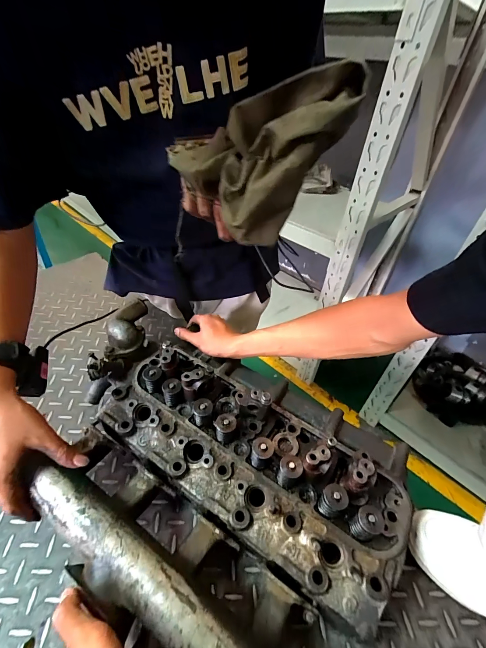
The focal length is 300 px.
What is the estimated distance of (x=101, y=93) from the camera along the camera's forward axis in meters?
0.382

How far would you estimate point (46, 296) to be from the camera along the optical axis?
0.807 m

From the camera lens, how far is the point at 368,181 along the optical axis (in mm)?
918

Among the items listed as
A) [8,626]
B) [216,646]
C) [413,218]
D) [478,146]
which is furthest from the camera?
[413,218]

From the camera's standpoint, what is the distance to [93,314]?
2.491 ft

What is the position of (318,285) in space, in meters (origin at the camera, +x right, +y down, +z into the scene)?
(0.544, -0.279, 2.142)

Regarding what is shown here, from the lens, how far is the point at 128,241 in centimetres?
59.6

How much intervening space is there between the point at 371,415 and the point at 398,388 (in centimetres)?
20.5

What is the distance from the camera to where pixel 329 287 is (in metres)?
1.164

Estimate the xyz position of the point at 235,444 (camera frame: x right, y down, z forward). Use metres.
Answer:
(-0.012, 0.182, 0.451)

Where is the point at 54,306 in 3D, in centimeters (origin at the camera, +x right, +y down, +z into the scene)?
(-49.0, -4.5, 77.3)

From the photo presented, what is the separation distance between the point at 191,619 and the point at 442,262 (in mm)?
1769

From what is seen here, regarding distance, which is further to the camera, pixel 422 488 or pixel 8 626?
pixel 422 488

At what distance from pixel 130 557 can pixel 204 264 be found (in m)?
0.491

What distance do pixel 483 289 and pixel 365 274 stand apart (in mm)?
1243

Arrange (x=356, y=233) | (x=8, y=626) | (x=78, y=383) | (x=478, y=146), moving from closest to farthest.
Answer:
(x=8, y=626)
(x=78, y=383)
(x=356, y=233)
(x=478, y=146)

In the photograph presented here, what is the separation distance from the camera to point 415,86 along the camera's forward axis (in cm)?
75.9

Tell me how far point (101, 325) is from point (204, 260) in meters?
0.302

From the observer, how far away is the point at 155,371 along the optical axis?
0.501 meters

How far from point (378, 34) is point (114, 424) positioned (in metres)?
2.025

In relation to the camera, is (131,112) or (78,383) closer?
(131,112)

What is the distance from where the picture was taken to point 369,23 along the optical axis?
1.353 m

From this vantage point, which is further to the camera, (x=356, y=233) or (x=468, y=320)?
(x=356, y=233)
